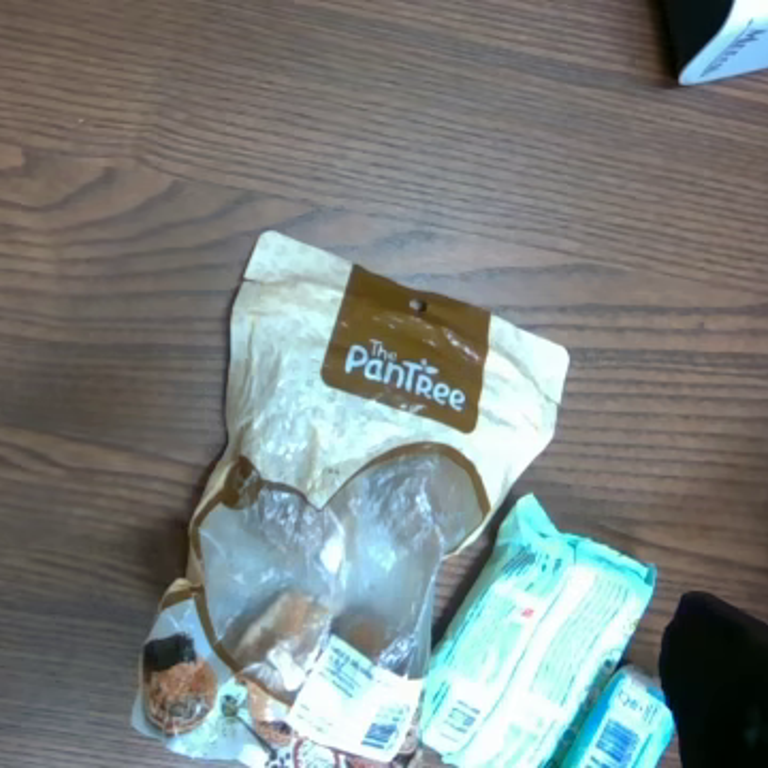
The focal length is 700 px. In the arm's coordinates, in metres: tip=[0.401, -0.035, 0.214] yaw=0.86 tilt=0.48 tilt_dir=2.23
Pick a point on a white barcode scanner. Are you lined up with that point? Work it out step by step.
White barcode scanner: at (732, 35)
Going straight down, the gripper lands at: (246, 471)
Gap right in the image ≈ 0.200 m
Gap up in the image ≈ 0.186 m
Image right, in the arm's axes = (cos(yaw), sin(yaw)) = (cos(0.86), sin(0.86)) = (0.652, 0.758)
Image up, in the arm's axes = (-sin(yaw), cos(yaw)) = (-0.758, 0.652)
Move = gap right * image right + gap up * image up = 0.200 * (0.652, 0.758) + 0.186 * (-0.758, 0.652) = (-0.011, 0.273) m
Target = tip + move = (0.401, -0.035) + (-0.011, 0.273) = (0.390, 0.238) m
Distance to move = sqrt((-0.011)^2 + 0.273^2) = 0.273 m
Lined up (within 0.02 m)? 0.273 >= 0.02, so no
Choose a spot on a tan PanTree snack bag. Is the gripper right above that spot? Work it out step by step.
Tan PanTree snack bag: at (395, 387)
Going straight down, the gripper lands at: (246, 471)
Gap right in the image ≈ 0.061 m
Gap up in the image ≈ 0.037 m
Image right, in the arm's axes = (cos(yaw), sin(yaw)) = (cos(0.86), sin(0.86)) = (0.652, 0.758)
Image up, in the arm's axes = (-sin(yaw), cos(yaw)) = (-0.758, 0.652)
Move = gap right * image right + gap up * image up = 0.061 * (0.652, 0.758) + 0.037 * (-0.758, 0.652) = (0.012, 0.070) m
Target = tip + move = (0.401, -0.035) + (0.012, 0.070) = (0.413, 0.035) m
Distance to move = sqrt(0.012^2 + 0.070^2) = 0.071 m
Lined up (within 0.02 m)? 0.071 >= 0.02, so no
